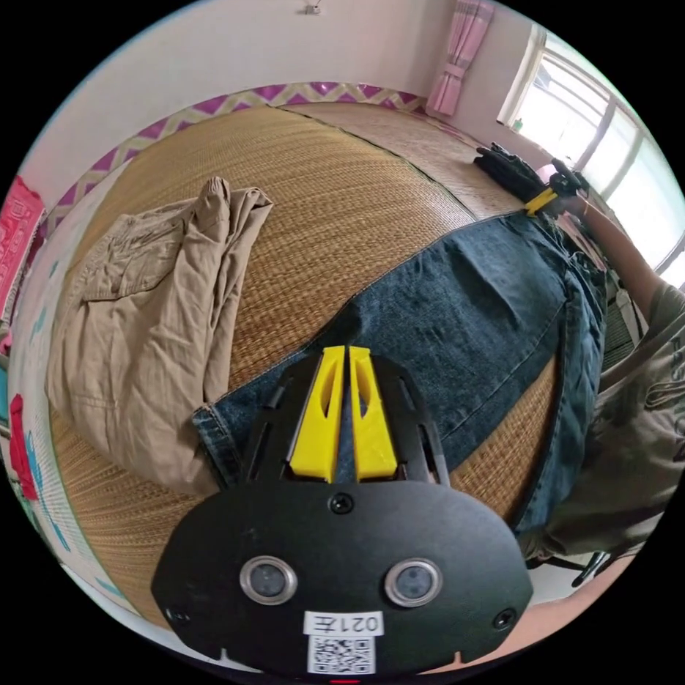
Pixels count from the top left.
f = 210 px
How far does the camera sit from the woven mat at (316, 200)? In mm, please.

363 millimeters

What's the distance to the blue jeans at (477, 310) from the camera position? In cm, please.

28.3 centimeters

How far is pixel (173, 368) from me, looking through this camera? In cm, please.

16.2 centimeters

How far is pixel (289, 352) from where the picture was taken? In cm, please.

23.9 centimeters

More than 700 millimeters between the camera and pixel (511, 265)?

nope

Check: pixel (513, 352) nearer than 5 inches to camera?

nope

